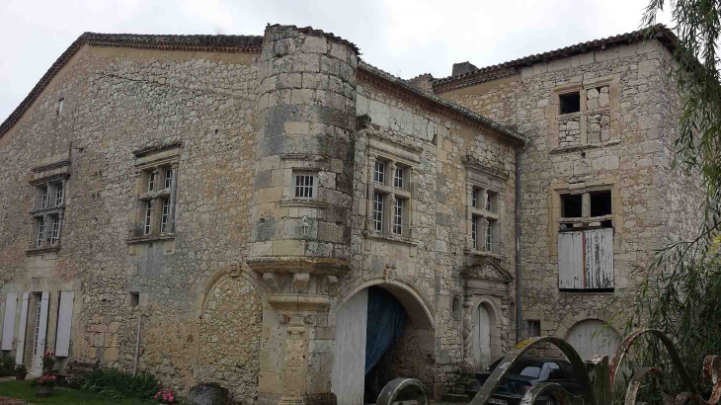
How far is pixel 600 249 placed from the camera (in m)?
13.8

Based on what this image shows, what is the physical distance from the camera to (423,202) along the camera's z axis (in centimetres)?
1252

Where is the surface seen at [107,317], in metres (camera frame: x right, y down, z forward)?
(-4.91, 2.23, 13.05)

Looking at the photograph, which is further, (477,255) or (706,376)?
(477,255)

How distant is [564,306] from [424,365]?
372 centimetres

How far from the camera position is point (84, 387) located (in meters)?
12.3

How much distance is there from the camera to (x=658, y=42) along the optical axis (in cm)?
1380

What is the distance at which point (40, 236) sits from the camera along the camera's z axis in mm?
15844

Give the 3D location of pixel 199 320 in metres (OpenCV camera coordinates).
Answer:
(-2.66, 1.95, 11.12)

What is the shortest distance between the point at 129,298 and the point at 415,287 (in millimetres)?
5360

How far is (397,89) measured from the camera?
1211 centimetres

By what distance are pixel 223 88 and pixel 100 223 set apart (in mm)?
4438

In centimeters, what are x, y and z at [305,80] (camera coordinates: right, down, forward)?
(-82, -184, 1014)

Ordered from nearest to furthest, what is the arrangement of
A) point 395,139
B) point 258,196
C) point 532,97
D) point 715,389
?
point 715,389
point 258,196
point 395,139
point 532,97

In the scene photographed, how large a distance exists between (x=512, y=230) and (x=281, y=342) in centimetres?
693

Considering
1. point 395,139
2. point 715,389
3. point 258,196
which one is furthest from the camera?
point 395,139

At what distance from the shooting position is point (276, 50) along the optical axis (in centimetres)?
1041

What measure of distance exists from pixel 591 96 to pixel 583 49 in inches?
39.7

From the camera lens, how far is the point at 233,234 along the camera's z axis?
1088cm

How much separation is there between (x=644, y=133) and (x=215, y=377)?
31.3 ft

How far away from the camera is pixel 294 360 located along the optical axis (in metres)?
9.70

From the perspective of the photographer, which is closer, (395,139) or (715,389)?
(715,389)
